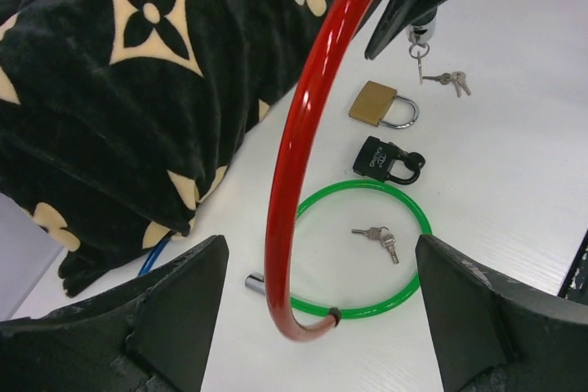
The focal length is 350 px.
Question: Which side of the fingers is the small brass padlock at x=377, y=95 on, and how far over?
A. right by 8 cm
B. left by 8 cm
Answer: A

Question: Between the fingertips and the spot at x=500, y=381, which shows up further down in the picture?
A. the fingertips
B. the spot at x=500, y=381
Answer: B

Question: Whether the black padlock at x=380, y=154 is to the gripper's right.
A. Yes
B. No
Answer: A

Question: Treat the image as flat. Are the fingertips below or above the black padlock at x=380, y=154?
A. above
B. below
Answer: B

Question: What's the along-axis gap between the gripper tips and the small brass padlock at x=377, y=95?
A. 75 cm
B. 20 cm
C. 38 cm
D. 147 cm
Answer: C

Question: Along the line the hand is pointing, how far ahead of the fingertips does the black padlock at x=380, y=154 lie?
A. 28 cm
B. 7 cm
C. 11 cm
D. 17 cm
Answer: A

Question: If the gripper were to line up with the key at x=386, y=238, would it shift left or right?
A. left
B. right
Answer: B

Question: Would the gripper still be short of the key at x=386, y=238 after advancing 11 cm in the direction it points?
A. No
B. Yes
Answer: B

